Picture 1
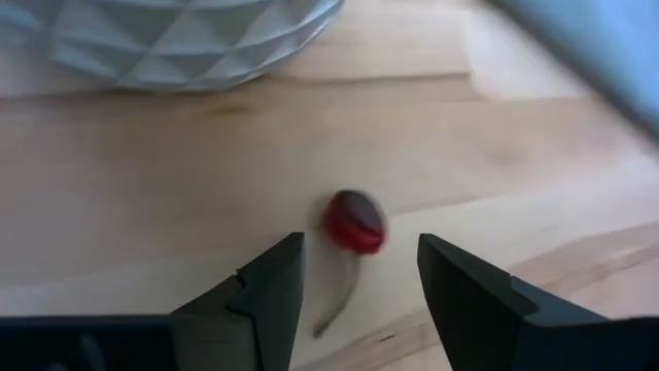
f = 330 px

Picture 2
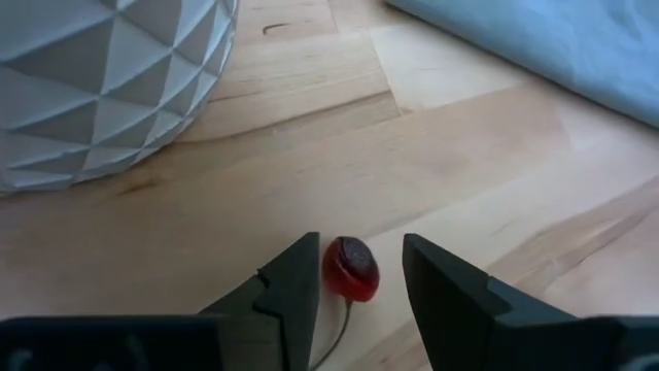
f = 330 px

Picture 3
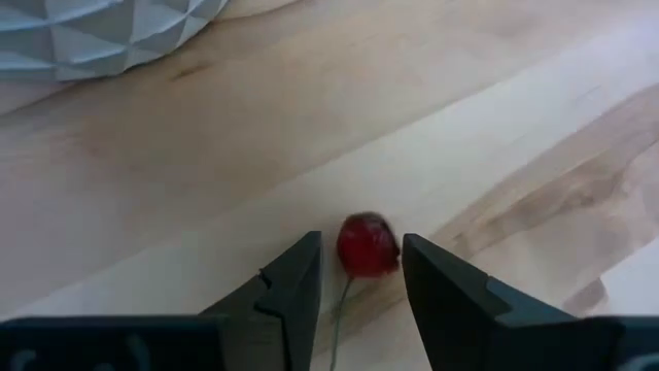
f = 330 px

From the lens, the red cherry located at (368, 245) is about 11 cm away.
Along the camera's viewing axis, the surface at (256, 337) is 4 cm out.
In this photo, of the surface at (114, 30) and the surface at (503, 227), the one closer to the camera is the surface at (114, 30).
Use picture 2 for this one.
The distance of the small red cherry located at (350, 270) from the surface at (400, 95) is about 9 cm.
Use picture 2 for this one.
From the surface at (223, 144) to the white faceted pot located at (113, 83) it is 6 cm.
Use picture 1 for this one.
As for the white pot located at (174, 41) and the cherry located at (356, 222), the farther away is the cherry.
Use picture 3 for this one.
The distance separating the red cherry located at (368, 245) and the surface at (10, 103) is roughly 11 cm.
